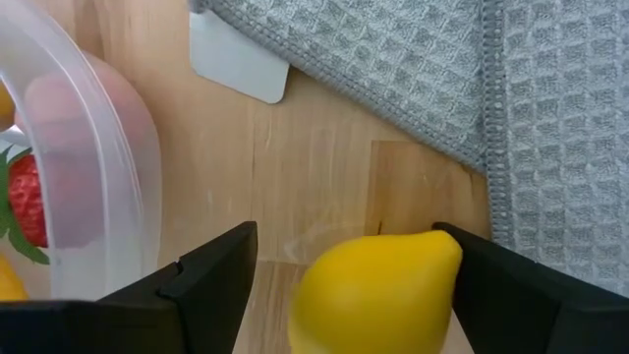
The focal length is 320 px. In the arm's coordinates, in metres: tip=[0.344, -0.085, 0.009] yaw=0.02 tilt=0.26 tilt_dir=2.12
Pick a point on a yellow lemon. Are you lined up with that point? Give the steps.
Yellow lemon: at (378, 289)
Going straight down, the gripper lands at: (346, 233)
Error right in the picture ≈ 0.010 m
Error up in the picture ≈ -0.006 m
Picture right, in the arm's axes = (cos(yaw), sin(yaw)) = (cos(0.02), sin(0.02)) = (1.000, 0.020)
Picture up, in the arm's axes = (-sin(yaw), cos(yaw)) = (-0.020, 1.000)
Move = error right * picture right + error up * picture up = 0.010 * (1.000, 0.020) + (-0.006) * (-0.020, 1.000) = (0.010, -0.006) m
Goal = tip + move = (0.344, -0.085) + (0.010, -0.006) = (0.354, -0.091) m
Length of the move = sqrt(0.010^2 + (-0.006)^2) = 0.012 m
Lined up (within 0.02 m)? 0.012 < 0.02, so yes
